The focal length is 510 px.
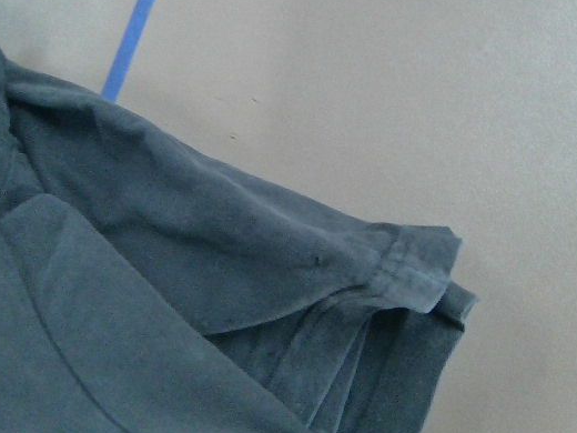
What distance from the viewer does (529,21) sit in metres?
0.227

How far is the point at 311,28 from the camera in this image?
24.4cm

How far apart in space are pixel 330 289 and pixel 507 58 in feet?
0.436

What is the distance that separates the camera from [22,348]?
192 millimetres

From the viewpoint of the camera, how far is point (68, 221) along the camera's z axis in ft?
0.668

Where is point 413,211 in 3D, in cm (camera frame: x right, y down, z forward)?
(5.4, -0.2, 22.4)

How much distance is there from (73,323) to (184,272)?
4.6 cm

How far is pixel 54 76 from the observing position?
0.265 metres

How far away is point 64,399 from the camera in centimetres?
18.6

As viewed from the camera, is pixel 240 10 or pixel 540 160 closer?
pixel 540 160

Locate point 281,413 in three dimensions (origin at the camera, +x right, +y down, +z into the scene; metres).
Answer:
(-0.002, 0.064, 0.171)

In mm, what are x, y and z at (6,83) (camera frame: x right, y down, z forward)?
(-135, -63, 239)

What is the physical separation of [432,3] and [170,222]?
0.155 metres

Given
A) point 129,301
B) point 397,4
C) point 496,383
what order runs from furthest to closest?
point 397,4 → point 496,383 → point 129,301

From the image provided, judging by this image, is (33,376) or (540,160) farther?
(540,160)

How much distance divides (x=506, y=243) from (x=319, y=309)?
3.26 inches

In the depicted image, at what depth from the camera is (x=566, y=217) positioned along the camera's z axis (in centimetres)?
21.4

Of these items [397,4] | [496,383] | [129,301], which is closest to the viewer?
[129,301]

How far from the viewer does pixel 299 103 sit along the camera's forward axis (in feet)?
0.788

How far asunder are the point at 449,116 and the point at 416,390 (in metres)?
0.116

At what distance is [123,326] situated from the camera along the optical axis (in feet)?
0.607

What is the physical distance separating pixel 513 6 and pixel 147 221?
0.617ft

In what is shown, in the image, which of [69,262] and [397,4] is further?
[397,4]
